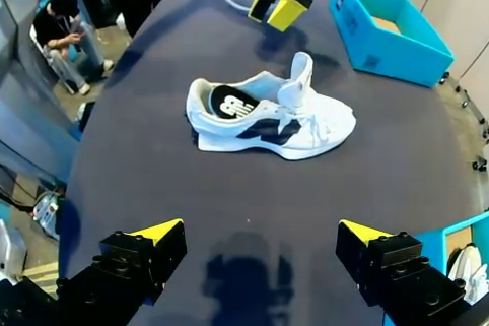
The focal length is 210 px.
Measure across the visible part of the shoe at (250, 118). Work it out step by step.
Real span ≈ 23.4 cm
Edge pixels: (196, 133), (330, 98)
Span in the image = √((330 − 196)² + (133 − 98)²) = 138 px
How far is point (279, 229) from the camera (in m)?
0.318
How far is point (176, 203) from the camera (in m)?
0.324
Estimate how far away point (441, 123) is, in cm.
44.1
